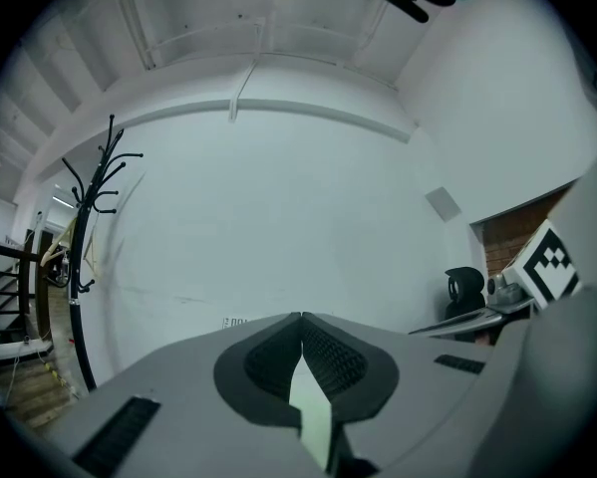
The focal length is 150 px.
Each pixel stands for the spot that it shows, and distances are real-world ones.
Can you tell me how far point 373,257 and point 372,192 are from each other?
1.114 ft

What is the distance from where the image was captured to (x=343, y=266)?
0.613 metres

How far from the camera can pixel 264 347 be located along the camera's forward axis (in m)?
0.067

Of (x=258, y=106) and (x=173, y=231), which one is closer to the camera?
(x=173, y=231)

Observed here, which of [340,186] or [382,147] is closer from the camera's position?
[340,186]

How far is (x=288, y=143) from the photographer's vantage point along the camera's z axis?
2.354 ft

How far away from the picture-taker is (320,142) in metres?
0.751

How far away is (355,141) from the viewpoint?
79.8 centimetres

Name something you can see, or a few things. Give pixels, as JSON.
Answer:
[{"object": "coat rack", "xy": [78, 234]}]

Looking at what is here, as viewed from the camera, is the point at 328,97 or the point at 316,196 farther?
the point at 328,97

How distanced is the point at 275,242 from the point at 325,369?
0.537 meters

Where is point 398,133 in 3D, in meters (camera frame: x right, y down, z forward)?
(0.737, -0.776, 0.856)

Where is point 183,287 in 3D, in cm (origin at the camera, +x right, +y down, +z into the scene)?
(-45.1, 19.3, 49.9)

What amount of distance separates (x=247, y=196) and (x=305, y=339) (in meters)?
0.625

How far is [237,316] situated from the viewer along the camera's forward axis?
0.505 metres

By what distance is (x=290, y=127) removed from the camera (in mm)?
749

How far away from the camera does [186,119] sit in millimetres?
678

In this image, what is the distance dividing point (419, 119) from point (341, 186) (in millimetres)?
1119
